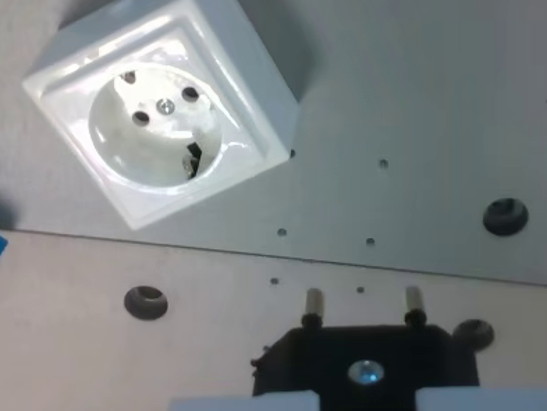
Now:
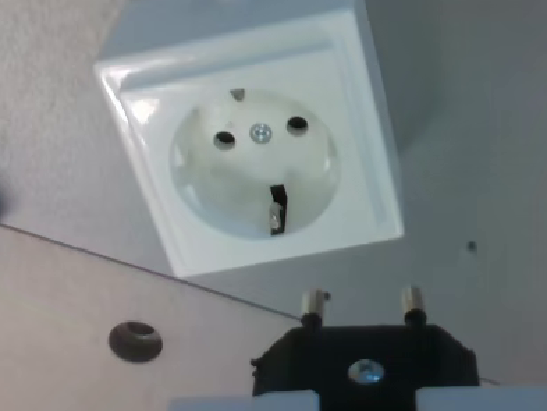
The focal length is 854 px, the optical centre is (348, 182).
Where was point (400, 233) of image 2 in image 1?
[286, 157]
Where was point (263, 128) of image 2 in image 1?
[167, 102]
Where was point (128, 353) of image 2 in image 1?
[143, 314]
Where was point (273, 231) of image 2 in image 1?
[188, 177]
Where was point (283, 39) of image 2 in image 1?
[145, 29]
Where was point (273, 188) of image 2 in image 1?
[189, 147]
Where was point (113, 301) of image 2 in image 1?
[118, 273]
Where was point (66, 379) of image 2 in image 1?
[102, 346]
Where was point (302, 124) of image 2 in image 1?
[194, 92]
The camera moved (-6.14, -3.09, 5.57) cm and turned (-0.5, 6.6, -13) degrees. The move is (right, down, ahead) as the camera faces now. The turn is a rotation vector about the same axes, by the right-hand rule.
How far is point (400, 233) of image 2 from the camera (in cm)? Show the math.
Match in image 1: (286, 157)
Lens distortion: small
Corrected for the turn = (286, 157) rotated by (0.5, -6.6, 13) degrees = (195, 124)
Disparity in x = 195 - 400 = -205 px
Pixels from centre = 195 - 348 = -153 px
Depth = (focal length * move right - pixels from centre * move ahead) / disparity = (854 * (-6.14) - (-153) * 5.57) / (-205) = (-5243.56 - (-852.21)) / (-205) = -4391.35 / (-205) = 21.4 cm
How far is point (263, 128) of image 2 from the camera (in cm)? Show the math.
Match in image 1: (167, 102)
Lens distortion: small
Corrected for the turn = (167, 102) rotated by (0.5, -6.6, 13) degrees = (86, 41)
Disparity in x = 86 - 263 = -177 px
Pixels from centre = 86 - 348 = -262 px
Depth = (focal length * move right - pixels from centre * move ahead) / disparity = (854 * (-6.14) - (-262) * 5.57) / (-177) = (-5243.56 - (-1459.34)) / (-177) = -3784.22 / (-177) = 21.4 cm
